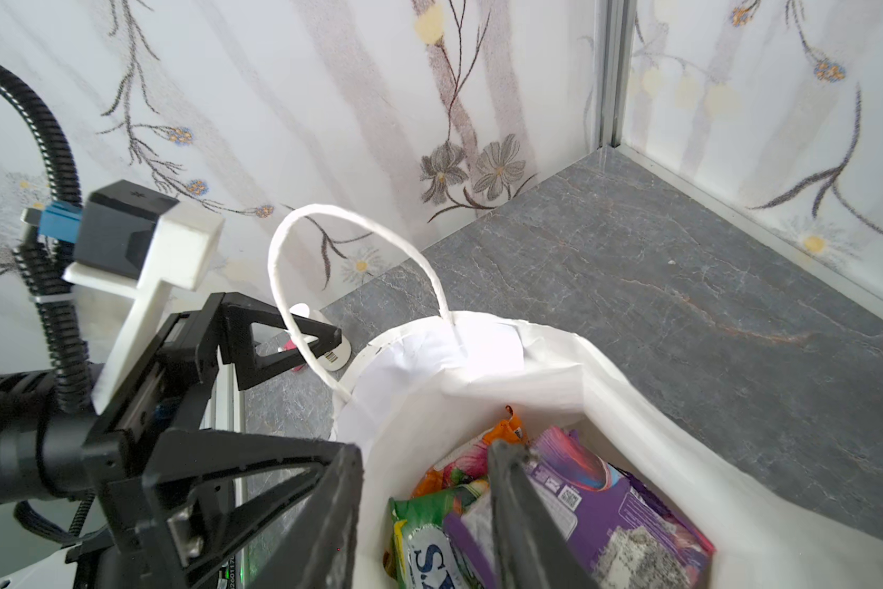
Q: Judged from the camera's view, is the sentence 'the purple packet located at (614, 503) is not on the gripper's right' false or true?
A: false
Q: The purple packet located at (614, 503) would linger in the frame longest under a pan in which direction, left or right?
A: right
